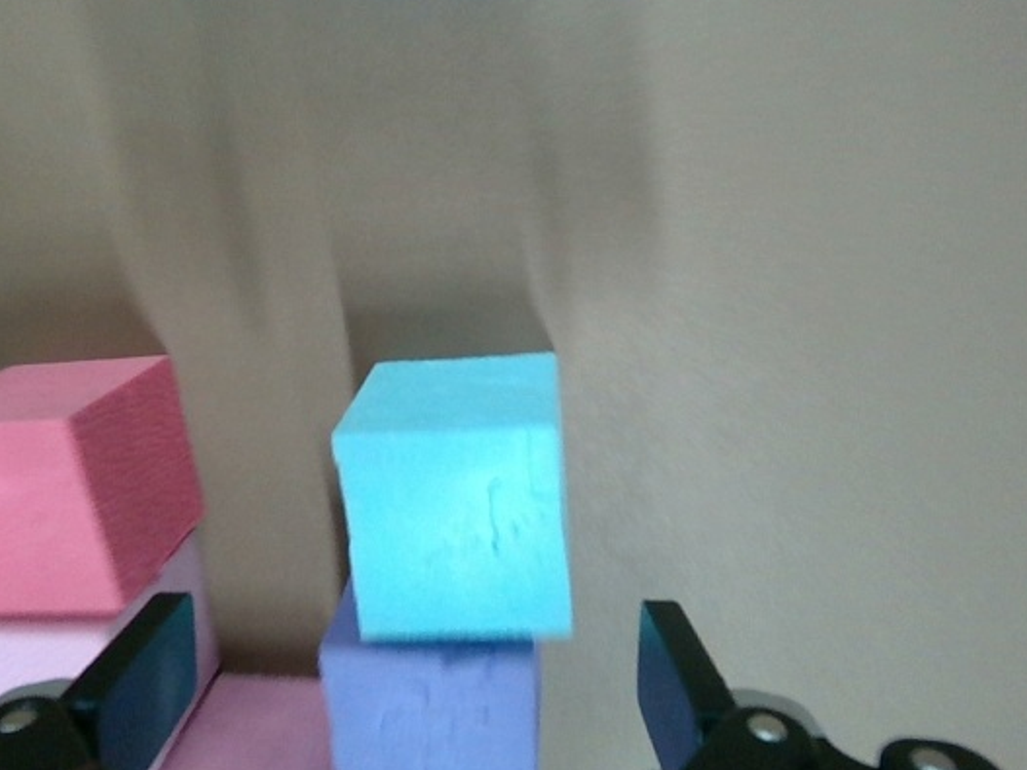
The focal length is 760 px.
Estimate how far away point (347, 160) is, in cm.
23.0
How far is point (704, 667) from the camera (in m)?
0.122
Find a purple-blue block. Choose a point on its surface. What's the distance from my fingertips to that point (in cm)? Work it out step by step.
Where the fingertips would meet: at (418, 638), depth ≈ 16.4 cm
Purple-blue block: at (431, 720), depth ≈ 21.2 cm
Ahead = object depth − fingertip depth = 21.2 − 16.4 = 4.8 cm
Right of the fingertips ≈ 0.1 cm
Down from the fingertips ≈ 4.1 cm
Total distance = √(ahead² + right² + down²) = √(4.8² + 0.1² + 4.1²) = 6.3 cm
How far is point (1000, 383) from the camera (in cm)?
23.0
